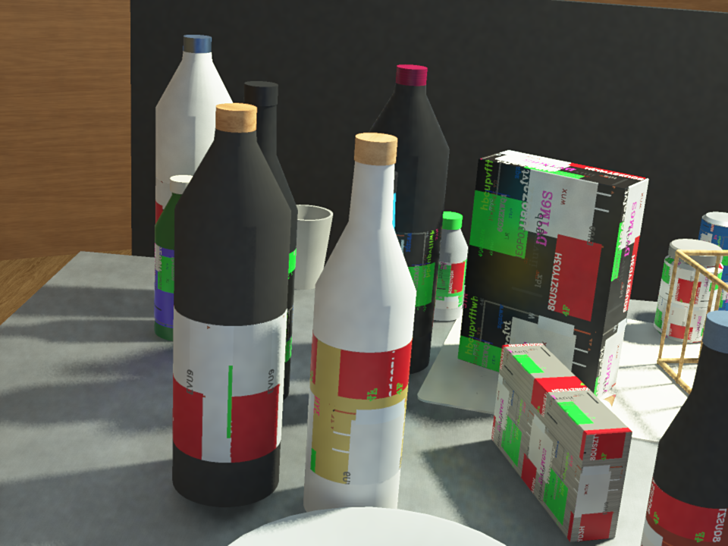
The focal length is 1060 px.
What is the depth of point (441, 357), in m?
1.143
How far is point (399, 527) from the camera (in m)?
0.795
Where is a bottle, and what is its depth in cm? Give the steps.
Location: (230, 320)
Opposite edges: (229, 507), (234, 103)
Size in the image = √((234 - 229)² + (507 - 103)²) = 404 px
Physical size ≈ 31.6 cm
Distance from the camera = focal length × physical size / size in the image = 1060 × 31.6 / 404 = 82.9 cm
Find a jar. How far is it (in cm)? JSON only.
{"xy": [685, 290], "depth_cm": 120.9}
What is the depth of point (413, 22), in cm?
154.8
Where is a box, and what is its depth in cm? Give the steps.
Location: (551, 263)
Opposite edges: (468, 260), (631, 286)
Size in the image = √((631 - 468)² + (286 - 260)²) = 165 px
Physical size ≈ 16.6 cm
Distance from the camera = focal length × physical size / size in the image = 1060 × 16.6 / 165 = 106.6 cm
